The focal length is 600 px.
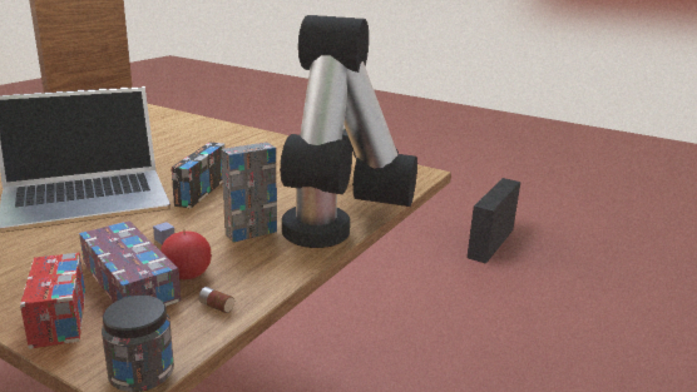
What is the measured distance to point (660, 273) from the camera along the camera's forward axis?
8.669 ft

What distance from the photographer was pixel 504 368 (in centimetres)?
200.5

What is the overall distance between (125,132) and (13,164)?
0.802 feet

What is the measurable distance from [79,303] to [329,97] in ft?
1.746

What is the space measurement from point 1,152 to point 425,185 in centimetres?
94.4

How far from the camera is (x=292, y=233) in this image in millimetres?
1110

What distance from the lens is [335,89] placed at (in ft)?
3.535

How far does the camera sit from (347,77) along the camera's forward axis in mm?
1092

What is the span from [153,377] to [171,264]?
0.216 metres

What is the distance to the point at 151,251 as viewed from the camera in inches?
37.54

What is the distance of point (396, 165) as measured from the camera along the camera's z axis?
1133mm

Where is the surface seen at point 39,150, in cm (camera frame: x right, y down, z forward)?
(-68.3, -10.0, 131.1)

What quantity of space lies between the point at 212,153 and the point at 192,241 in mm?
392

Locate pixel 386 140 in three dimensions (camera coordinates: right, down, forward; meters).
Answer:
(0.072, -0.105, 1.136)

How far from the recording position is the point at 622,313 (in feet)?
7.672

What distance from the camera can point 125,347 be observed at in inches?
27.94

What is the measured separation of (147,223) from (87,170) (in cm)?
28.6

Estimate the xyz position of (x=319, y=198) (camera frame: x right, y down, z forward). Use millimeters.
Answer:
(-54, 4, 1097)
